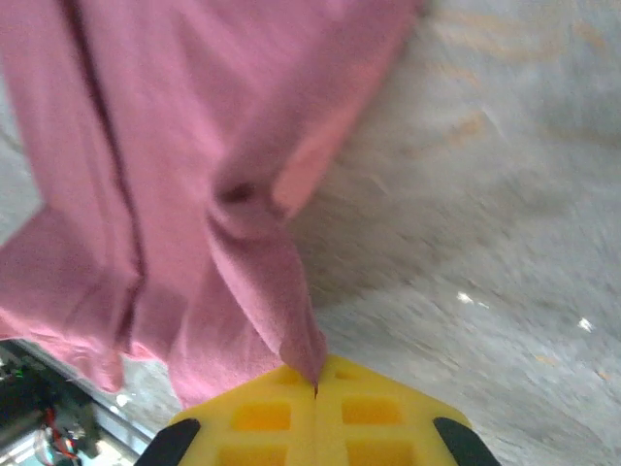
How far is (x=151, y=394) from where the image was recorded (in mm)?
250

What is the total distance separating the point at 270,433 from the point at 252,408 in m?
0.013

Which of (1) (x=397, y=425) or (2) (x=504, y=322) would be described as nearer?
(1) (x=397, y=425)

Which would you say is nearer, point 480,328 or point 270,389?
point 270,389

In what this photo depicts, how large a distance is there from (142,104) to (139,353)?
12.1 cm

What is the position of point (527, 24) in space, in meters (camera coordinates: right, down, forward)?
(0.048, -0.046, 0.083)

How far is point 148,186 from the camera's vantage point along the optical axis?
0.179 m

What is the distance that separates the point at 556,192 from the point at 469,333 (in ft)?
0.153

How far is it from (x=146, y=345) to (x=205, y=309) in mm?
51

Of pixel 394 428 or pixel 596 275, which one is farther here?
pixel 596 275

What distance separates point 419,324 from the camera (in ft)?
0.393

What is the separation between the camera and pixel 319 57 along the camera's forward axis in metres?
0.107

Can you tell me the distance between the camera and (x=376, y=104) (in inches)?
4.21

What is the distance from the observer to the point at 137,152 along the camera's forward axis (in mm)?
178

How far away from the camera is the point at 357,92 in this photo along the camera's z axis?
0.351 ft

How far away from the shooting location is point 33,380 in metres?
0.369

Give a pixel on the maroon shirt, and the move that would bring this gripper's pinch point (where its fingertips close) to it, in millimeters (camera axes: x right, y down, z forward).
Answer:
[176, 175], offset (-61, -61, 73)

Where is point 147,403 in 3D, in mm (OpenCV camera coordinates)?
(-113, 117, 258)
